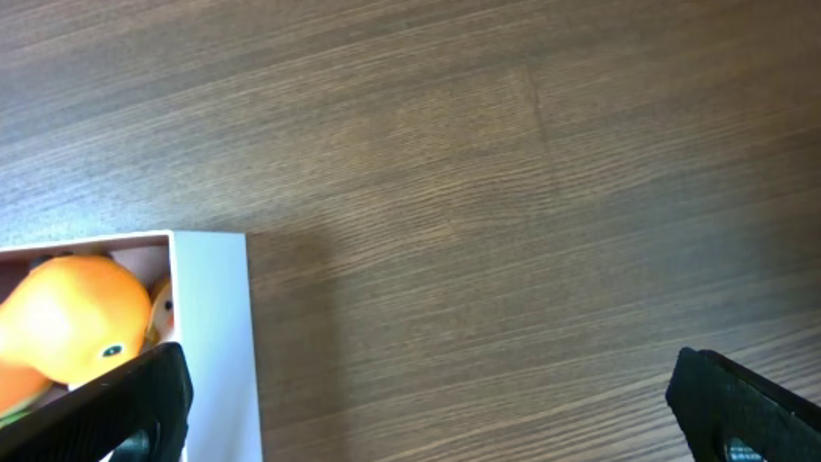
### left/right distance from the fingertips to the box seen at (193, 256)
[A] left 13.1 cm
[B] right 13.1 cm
[A]

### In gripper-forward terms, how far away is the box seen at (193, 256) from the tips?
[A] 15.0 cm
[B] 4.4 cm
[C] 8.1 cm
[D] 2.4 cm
[A]

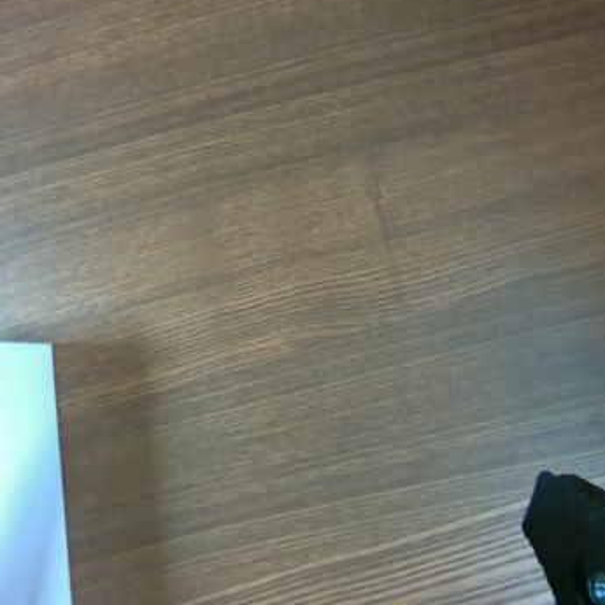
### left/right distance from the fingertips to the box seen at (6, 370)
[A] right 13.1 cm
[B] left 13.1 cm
[B]

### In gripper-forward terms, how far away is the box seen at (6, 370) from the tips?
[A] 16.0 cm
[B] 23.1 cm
[A]

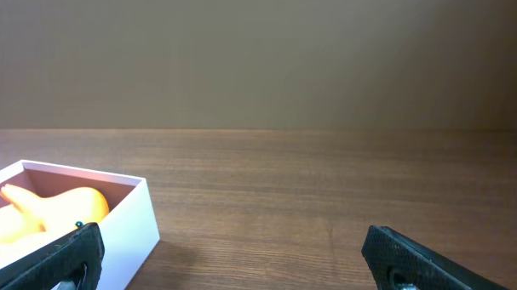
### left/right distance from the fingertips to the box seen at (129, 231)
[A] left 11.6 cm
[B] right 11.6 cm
[A]

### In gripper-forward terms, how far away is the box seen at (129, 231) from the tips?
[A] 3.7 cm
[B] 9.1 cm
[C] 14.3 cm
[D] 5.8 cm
[C]

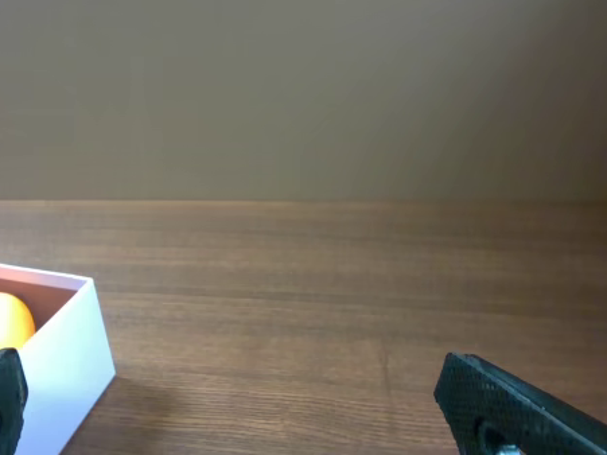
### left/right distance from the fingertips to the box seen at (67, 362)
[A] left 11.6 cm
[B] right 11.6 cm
[A]

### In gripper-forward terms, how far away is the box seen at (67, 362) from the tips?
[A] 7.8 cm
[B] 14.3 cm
[B]

